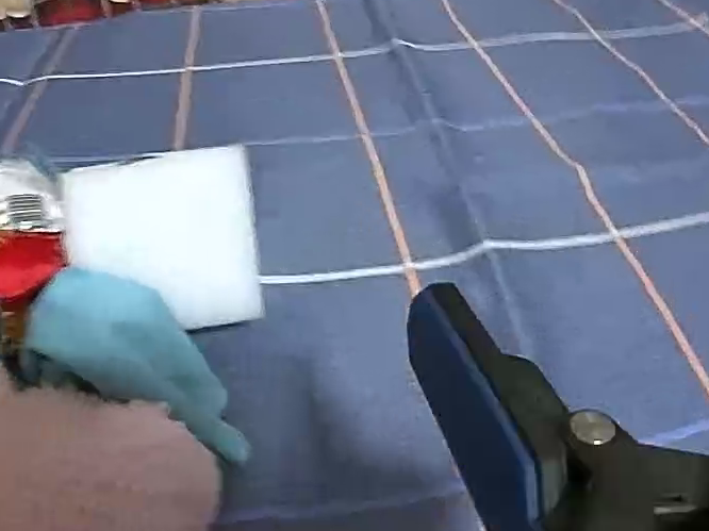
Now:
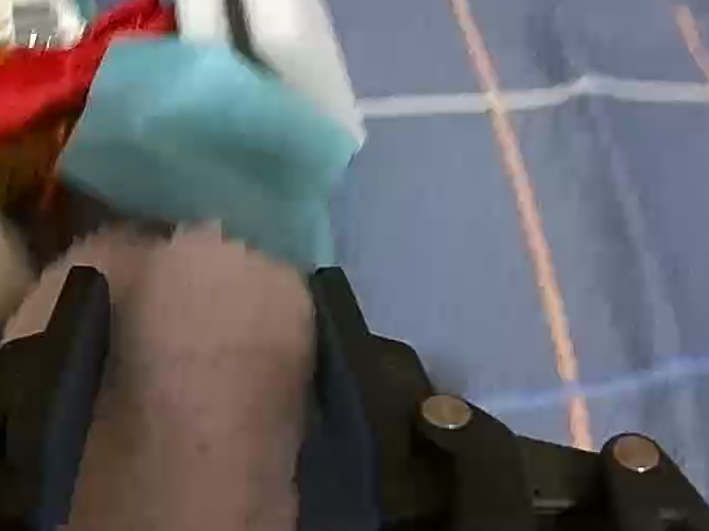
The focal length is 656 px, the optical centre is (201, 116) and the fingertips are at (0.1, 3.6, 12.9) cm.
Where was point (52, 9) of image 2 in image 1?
[41, 201]
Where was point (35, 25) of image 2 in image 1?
[27, 214]
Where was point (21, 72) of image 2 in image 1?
[20, 255]
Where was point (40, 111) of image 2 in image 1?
[34, 287]
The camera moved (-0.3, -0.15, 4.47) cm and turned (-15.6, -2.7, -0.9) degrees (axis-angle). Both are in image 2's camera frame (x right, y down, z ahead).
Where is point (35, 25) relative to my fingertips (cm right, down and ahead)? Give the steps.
Match in image 1: (27, 214)
Lens distortion: too large to triangulate
Estimated depth: about 20.1 cm
Right of the camera: about -5.2 cm
Down from the camera: about -2.9 cm
From the fingertips = (right, down, depth) - fingertips = (-5.2, -2.9, 20.1) - (0.1, 3.6, 12.9) = (-5.3, -6.5, 7.2) cm
Between the fingers? no
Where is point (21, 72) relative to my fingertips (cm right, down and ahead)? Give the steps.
Match in image 1: (20, 255)
Lens distortion: too large to triangulate
Estimated depth: about 15.4 cm
Right of the camera = (x - centre x) * depth / focal length = (21 - 201) * 15.4 / 656 = -4.2 cm
Down from the camera = (y - centre y) * depth / focal length = (72 - 116) * 15.4 / 656 = -1.0 cm
From the fingertips = (right, down, depth) - fingertips = (-4.2, -1.0, 15.4) - (0.1, 3.6, 12.9) = (-4.3, -4.6, 2.5) cm
Between the fingers? no
